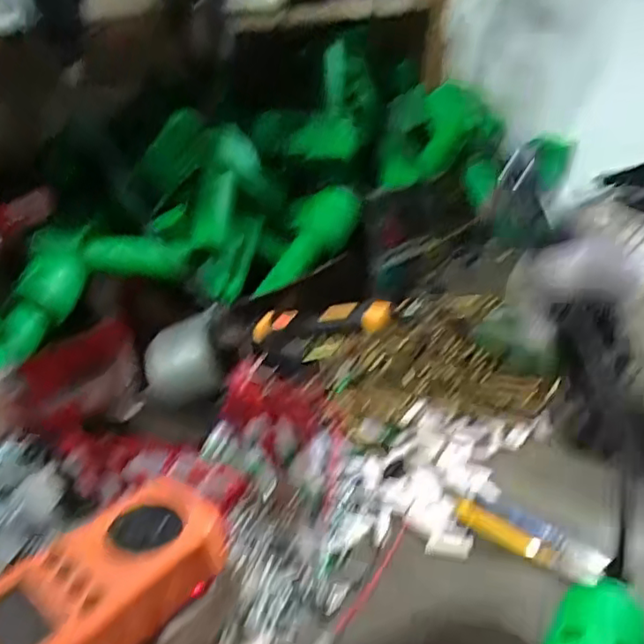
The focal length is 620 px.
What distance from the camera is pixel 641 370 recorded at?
310mm

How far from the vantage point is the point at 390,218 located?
0.686m

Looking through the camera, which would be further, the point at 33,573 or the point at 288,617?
the point at 288,617

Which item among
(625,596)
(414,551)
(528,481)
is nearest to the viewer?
(625,596)

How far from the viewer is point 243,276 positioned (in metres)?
0.636

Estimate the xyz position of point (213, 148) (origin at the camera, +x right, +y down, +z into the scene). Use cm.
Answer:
(-10.8, -17.3, 61.4)

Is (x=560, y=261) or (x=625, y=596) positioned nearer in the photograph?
(x=625, y=596)

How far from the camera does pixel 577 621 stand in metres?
0.231

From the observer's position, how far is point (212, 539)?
31.6 cm

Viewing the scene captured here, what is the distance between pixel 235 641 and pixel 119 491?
0.119m

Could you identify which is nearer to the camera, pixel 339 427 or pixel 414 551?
pixel 414 551

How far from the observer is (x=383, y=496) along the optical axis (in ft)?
1.340

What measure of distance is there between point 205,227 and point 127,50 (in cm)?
20.0

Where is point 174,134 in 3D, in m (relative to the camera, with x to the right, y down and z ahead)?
(-0.142, -0.180, 0.589)

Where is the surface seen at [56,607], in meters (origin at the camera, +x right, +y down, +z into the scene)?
(-0.120, 0.129, 0.278)

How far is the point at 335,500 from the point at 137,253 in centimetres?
32.0

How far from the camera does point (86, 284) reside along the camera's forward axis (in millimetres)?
565

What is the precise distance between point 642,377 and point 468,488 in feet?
0.473

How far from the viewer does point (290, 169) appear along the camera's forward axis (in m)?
0.722

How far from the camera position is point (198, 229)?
1.960 feet

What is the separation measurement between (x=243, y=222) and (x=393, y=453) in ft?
0.952

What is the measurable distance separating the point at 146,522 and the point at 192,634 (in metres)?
0.063

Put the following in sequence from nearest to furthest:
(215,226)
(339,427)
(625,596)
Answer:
(625,596), (339,427), (215,226)
